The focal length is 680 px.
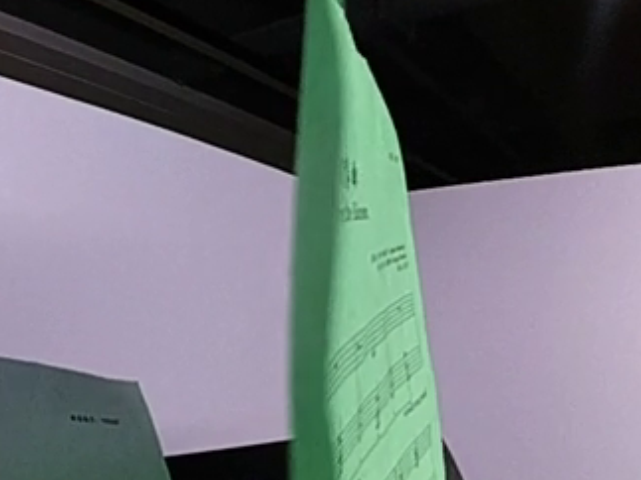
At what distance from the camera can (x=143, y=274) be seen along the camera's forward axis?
1.980 feet

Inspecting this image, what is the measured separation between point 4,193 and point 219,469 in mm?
341

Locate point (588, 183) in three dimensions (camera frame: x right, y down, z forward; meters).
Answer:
(0.326, -0.071, 0.785)

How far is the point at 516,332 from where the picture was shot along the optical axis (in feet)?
2.679

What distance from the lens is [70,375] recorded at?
0.706 feet

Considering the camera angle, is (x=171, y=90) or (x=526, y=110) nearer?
(x=171, y=90)

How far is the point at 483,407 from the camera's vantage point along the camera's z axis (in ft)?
2.716

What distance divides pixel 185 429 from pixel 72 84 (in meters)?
2.783

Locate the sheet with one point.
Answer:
(350, 395)

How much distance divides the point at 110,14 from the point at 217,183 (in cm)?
232.6

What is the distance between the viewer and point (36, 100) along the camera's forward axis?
1.686 ft

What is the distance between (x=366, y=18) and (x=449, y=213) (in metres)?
2.285

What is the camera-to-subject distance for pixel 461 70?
151.47 inches

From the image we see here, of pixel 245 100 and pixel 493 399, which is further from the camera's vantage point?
pixel 245 100

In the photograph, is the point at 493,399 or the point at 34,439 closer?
the point at 34,439

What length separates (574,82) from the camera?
373.5cm

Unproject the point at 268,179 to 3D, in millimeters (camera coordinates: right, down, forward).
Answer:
(-59, -70, 783)

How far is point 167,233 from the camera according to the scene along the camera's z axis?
63.3 cm
